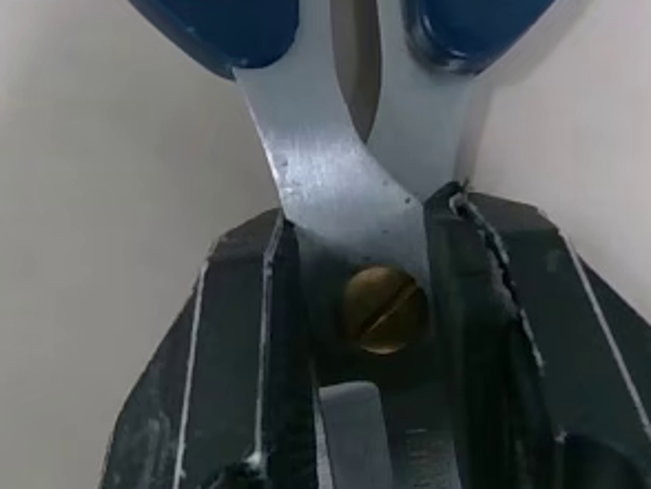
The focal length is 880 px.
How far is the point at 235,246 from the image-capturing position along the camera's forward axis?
0.09m

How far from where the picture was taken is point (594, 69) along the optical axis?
4.17 inches

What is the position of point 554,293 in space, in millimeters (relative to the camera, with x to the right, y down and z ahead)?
(19, 4, 73)

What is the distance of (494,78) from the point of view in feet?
0.35

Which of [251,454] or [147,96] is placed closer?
[251,454]

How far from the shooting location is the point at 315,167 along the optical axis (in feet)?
0.30

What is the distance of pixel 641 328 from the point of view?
7.1 cm

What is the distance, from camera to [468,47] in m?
0.09

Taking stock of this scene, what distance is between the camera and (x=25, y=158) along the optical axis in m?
0.11

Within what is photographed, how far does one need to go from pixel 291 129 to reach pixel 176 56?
0.082ft

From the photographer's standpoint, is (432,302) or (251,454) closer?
(251,454)

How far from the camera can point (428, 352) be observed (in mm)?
92

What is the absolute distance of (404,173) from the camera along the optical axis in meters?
0.10

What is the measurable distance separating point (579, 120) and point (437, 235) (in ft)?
0.10

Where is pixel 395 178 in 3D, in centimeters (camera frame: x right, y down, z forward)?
(0.8, -0.7, 9.6)

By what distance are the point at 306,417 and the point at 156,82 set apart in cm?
5.2

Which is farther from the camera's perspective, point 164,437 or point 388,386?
point 388,386

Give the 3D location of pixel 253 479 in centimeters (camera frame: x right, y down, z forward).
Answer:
(-0.5, 1.7, 6.4)

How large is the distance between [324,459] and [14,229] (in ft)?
0.15
